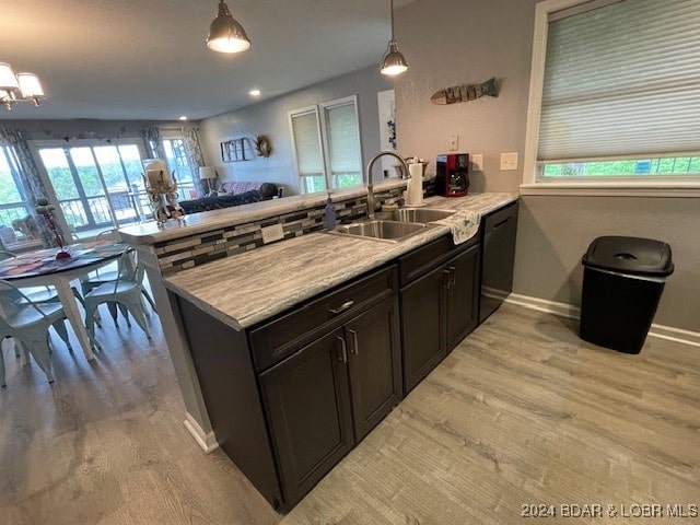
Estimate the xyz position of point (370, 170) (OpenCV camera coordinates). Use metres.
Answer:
(0.13, -0.58, 2.05)

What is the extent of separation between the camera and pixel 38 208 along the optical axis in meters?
2.46

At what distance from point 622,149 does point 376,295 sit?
195cm

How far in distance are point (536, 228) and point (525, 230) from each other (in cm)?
8

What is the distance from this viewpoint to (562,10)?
2027 millimetres

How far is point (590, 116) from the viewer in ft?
7.02

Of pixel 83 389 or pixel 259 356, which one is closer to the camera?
pixel 259 356

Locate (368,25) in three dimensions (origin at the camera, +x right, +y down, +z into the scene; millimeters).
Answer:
(166, -2173, 3002)

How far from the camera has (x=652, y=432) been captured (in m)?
1.51

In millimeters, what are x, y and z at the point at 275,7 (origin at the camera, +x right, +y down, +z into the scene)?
(-566, -1930, 2473)

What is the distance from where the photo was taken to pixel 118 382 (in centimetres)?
227

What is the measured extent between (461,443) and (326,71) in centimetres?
474

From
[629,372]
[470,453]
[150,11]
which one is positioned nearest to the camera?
[470,453]

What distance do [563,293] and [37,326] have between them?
3.84 meters

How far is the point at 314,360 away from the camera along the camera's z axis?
3.99 ft

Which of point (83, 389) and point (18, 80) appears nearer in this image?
point (83, 389)

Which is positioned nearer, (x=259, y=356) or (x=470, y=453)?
(x=259, y=356)

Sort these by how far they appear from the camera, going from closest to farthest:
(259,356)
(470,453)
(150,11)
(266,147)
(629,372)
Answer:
(259,356), (470,453), (629,372), (150,11), (266,147)

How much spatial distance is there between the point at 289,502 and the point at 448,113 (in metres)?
2.76

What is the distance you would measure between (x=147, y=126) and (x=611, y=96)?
871cm

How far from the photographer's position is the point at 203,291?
1208 millimetres

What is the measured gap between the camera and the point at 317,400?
1.26m

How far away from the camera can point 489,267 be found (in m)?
2.33
